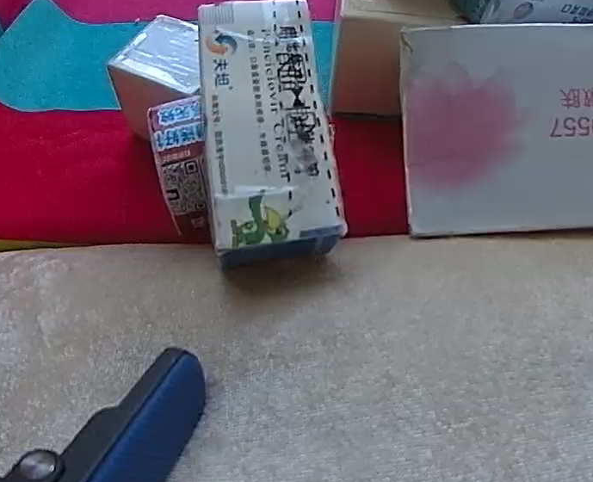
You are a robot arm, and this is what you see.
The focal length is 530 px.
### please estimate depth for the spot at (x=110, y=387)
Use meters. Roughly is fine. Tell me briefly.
The range from the camera to the spot at (x=110, y=387) is 0.12 m.

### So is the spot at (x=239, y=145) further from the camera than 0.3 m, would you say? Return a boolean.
false

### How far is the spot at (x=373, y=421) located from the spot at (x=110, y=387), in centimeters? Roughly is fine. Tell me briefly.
Measured in 3D, the distance from the spot at (x=373, y=421) to the spot at (x=110, y=387) is 6 cm.

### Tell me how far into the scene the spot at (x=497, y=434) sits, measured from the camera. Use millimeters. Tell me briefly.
The z-distance from the camera to the spot at (x=497, y=434) is 97 mm.

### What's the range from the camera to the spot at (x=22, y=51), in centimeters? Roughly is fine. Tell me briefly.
The camera is separated from the spot at (x=22, y=51) by 23 cm.

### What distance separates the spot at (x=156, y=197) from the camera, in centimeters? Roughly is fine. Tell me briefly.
Seen from the camera, the spot at (x=156, y=197) lies at a depth of 20 cm.

